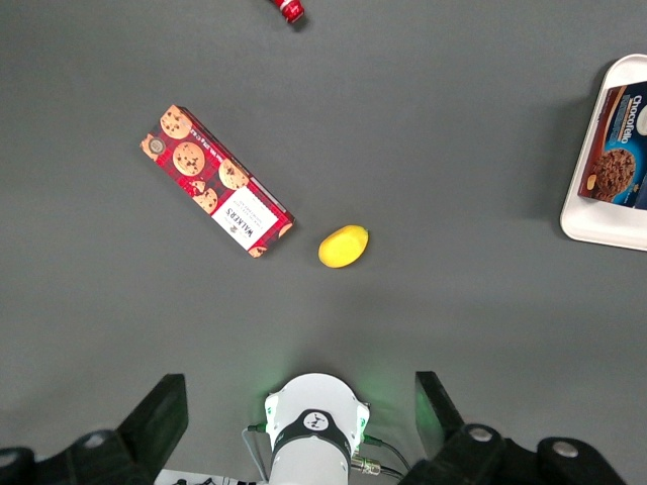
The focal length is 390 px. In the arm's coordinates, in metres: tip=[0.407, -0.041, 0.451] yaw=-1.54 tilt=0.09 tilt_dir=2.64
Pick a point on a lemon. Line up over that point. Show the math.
Lemon: pixel (344, 247)
Where the gripper would land: (330, 209)
Offset right in the image ≈ 0.022 m
Offset up in the image ≈ -0.051 m
Image right, in the arm's axes = (cos(yaw), sin(yaw)) = (cos(-1.54), sin(-1.54)) = (0.031, -1.000)
Image up, in the arm's axes = (-sin(yaw), cos(yaw)) = (1.000, 0.031)
Move = offset right * image right + offset up * image up = 0.022 * (0.031, -1.000) + (-0.051) * (1.000, 0.031) = (-0.050, -0.024) m
Goal = tip + move = (0.407, -0.041) + (-0.050, -0.024) = (0.357, -0.065) m
Length of the move = sqrt((-0.050)^2 + (-0.024)^2) = 0.055 m
Lined up already (within 0.02 m)? 0.055 >= 0.02, so no
